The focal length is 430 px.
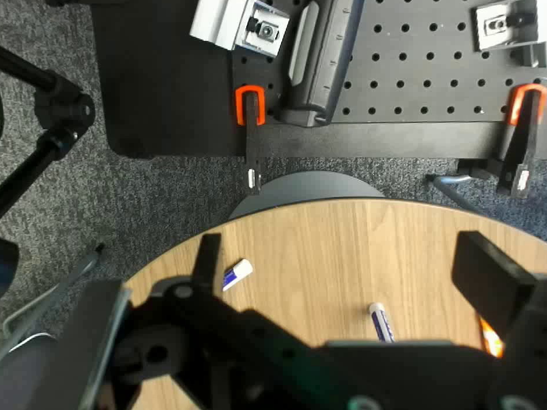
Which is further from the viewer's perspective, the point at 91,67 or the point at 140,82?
the point at 91,67

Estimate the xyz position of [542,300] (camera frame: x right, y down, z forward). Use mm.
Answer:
(70, 25, 114)

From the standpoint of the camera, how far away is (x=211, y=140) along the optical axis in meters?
0.47

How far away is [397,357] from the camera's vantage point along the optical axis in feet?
0.31

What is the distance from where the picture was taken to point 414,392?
84 mm

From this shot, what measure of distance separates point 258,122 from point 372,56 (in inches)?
5.11

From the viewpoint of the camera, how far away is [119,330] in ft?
0.33

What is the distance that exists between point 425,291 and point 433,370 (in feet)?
1.65

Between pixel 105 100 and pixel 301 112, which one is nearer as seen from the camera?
pixel 301 112

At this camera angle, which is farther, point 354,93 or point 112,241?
point 112,241

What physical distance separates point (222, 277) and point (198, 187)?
47.55 inches

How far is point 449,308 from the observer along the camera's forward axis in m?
0.56

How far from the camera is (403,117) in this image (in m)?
0.44

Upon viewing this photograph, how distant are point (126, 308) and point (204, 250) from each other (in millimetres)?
37

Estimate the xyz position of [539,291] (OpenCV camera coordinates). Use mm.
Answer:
(74, 24, 120)

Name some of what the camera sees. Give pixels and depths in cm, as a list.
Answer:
- blue marker (382, 321): 52.9 cm
- round table (311, 238): 53.8 cm

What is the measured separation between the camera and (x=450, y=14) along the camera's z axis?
40.6cm

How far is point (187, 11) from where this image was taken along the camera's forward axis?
1.381 feet
